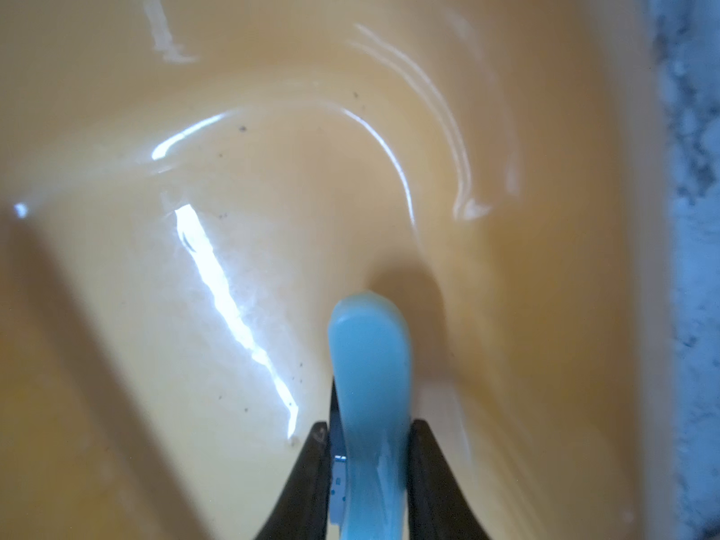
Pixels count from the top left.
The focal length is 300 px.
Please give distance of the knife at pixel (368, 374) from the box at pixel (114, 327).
~86 mm
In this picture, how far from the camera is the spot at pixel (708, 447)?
~128 mm
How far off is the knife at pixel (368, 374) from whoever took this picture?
~82 mm
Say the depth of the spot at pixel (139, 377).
~106 mm
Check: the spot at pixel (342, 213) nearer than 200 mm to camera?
Yep
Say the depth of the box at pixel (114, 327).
~101 mm
